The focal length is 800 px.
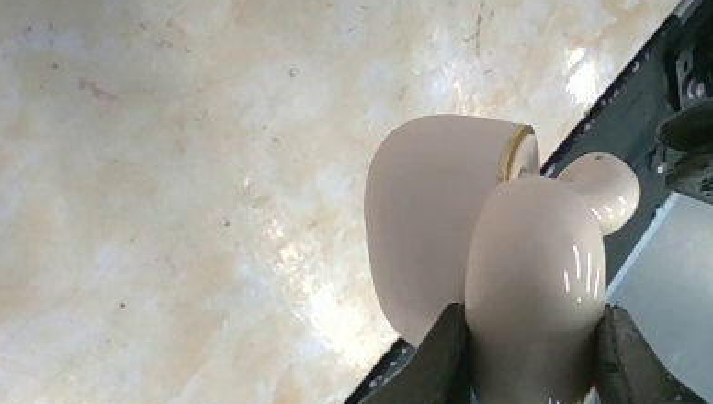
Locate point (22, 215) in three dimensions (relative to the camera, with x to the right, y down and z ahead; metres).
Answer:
(-0.083, 0.004, 0.225)

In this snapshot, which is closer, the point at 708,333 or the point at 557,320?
the point at 557,320

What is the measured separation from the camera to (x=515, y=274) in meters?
0.120

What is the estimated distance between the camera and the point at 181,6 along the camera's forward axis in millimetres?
238

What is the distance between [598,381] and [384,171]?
0.175 feet

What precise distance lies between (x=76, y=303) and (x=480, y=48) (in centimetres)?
18.2

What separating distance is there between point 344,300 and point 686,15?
28.8 centimetres

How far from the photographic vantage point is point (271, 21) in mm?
259

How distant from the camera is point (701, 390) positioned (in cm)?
68.1

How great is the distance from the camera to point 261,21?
0.841 feet

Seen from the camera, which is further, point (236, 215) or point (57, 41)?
point (236, 215)

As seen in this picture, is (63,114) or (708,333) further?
(708,333)

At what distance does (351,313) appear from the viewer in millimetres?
325

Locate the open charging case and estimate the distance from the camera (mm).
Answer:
(537, 269), 119 mm

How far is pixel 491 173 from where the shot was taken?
13.7 cm

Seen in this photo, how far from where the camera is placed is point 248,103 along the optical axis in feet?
0.861

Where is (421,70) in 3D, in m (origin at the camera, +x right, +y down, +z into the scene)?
(0.026, -0.051, 0.312)

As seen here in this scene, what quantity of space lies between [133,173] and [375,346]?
0.139 m
